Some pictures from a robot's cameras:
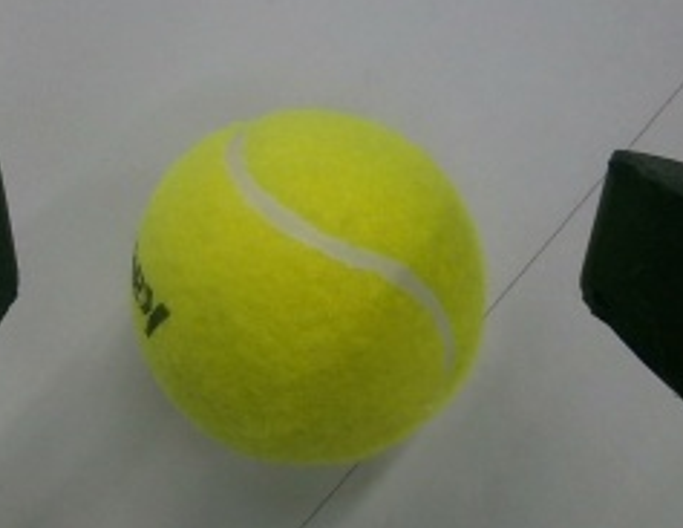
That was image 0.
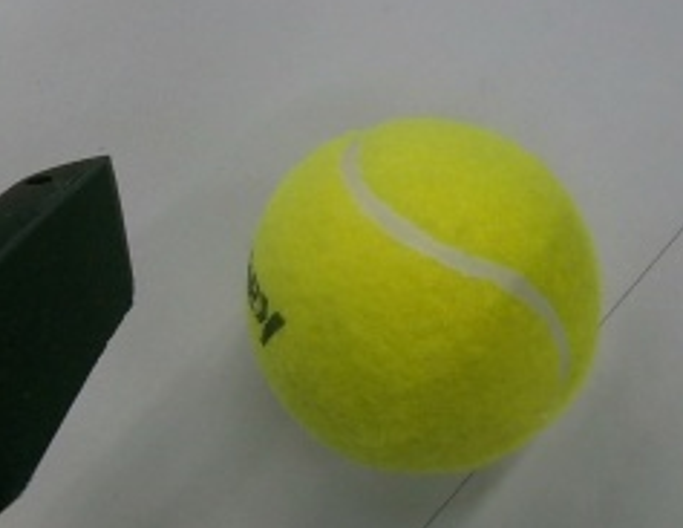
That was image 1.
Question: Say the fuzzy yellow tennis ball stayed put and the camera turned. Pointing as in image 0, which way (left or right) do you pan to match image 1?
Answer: left

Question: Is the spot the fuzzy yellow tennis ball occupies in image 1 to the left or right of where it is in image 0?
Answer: right

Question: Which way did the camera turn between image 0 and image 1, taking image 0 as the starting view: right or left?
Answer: left

